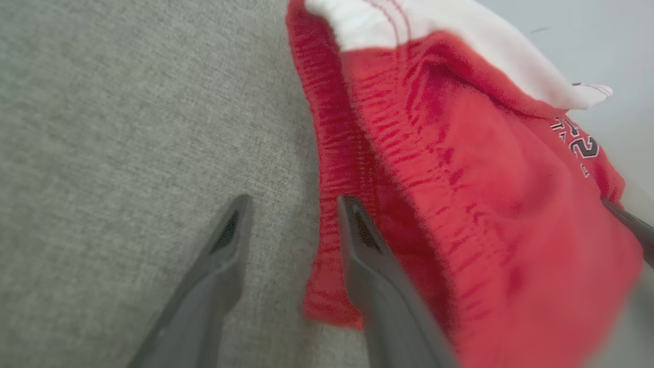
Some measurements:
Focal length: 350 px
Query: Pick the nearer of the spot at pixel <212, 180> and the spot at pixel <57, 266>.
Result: The spot at pixel <57, 266>
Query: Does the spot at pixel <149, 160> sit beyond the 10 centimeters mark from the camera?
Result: No
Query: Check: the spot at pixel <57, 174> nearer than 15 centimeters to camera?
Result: Yes
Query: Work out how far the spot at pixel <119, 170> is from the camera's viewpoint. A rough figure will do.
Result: 8 centimeters
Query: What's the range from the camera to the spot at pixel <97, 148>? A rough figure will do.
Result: 8 centimeters
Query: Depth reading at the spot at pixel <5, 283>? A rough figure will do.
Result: 6 centimeters
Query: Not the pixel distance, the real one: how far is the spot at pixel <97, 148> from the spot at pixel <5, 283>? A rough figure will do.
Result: 3 centimeters
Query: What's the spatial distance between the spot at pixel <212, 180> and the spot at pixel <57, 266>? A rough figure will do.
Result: 4 centimeters
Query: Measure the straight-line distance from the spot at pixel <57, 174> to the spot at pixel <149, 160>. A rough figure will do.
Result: 2 centimeters
